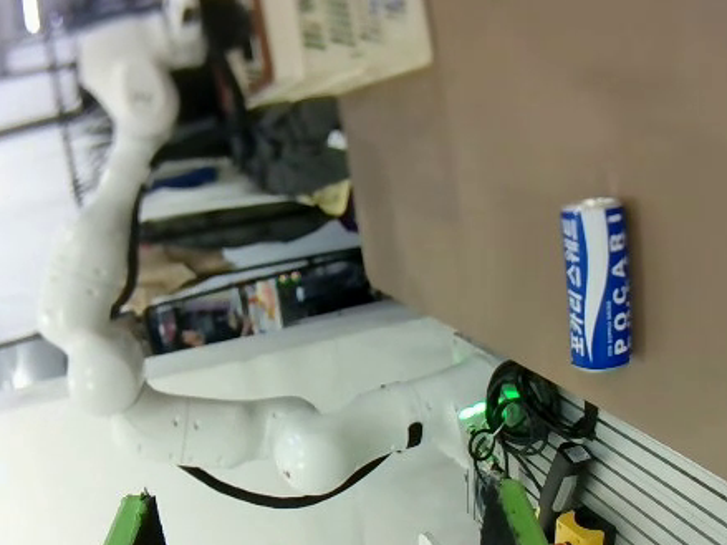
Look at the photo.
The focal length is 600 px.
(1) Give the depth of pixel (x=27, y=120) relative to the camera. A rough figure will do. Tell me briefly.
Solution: 69 inches or so.
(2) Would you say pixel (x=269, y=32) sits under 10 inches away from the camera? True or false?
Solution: false
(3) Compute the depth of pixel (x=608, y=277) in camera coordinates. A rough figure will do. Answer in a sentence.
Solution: The camera is 17 inches from pixel (x=608, y=277).
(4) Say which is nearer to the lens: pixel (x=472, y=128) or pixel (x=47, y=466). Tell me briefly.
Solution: Pixel (x=472, y=128), it seems.
